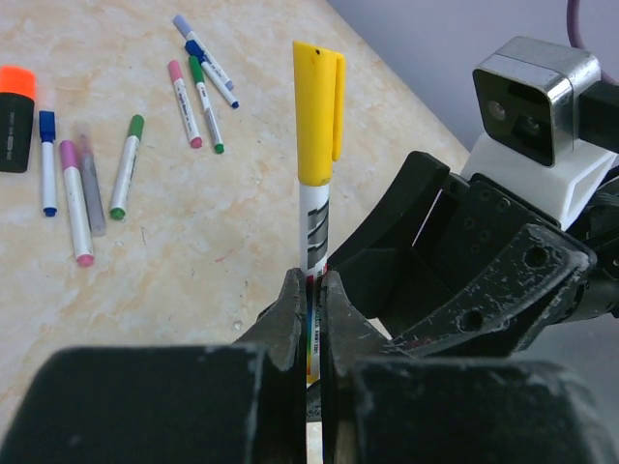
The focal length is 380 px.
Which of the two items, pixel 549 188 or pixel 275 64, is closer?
pixel 549 188

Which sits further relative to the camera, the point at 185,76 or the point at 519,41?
the point at 185,76

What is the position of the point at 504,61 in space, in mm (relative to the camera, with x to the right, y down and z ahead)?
(75, -68, 147)

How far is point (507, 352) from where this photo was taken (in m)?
0.15

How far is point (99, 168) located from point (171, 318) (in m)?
0.16

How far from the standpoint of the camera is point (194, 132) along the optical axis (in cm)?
41.7

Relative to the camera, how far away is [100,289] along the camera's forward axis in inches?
12.22

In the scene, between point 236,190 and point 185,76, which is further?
point 185,76

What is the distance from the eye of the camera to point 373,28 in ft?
2.49

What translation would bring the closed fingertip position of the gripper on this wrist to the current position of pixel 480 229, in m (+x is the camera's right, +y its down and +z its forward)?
(0.074, -0.021, 0.021)

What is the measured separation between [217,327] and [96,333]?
0.10 m

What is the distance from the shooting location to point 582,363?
1.970 ft

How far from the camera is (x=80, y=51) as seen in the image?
40.4cm

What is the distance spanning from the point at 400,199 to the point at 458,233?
0.03m

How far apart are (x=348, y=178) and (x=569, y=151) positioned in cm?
38.5

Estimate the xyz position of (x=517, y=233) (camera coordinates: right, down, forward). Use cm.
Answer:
(7.7, 0.0, 14.3)

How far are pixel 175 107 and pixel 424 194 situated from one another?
0.35m

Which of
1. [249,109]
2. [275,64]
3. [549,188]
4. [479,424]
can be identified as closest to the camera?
[479,424]

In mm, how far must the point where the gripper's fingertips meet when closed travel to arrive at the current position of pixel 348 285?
46

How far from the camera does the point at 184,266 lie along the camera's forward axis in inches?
14.00

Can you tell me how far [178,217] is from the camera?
374 millimetres

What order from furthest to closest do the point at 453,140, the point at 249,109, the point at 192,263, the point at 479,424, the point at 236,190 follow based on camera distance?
the point at 453,140 → the point at 249,109 → the point at 236,190 → the point at 192,263 → the point at 479,424

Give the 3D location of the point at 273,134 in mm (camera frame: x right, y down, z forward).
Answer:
(-54, -128, 493)

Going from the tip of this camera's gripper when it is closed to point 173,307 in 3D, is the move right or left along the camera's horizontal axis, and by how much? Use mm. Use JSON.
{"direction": "left", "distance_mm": 126}

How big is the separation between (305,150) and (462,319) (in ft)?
0.29

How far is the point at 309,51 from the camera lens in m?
0.10

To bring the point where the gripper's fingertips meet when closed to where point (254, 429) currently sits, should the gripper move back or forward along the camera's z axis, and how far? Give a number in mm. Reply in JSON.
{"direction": "back", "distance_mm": 113}
